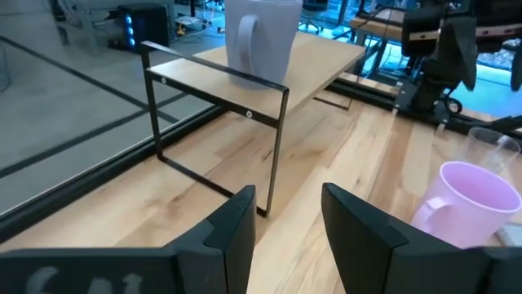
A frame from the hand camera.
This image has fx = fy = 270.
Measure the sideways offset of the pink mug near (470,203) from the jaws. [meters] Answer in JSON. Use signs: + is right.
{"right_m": 0.217}

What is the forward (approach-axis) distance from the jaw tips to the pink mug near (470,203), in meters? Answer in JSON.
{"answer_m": 0.155}

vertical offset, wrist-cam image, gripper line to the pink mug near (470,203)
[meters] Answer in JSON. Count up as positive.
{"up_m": -0.098}

